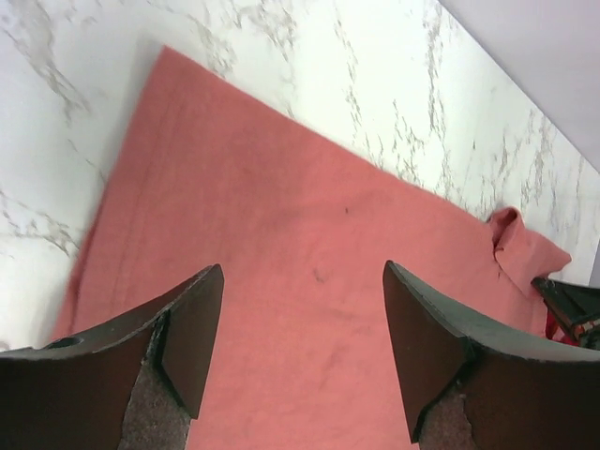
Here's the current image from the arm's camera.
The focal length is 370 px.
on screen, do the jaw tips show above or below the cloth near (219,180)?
below
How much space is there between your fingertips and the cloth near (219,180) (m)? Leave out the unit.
0.091
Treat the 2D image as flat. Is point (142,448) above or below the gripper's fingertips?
below
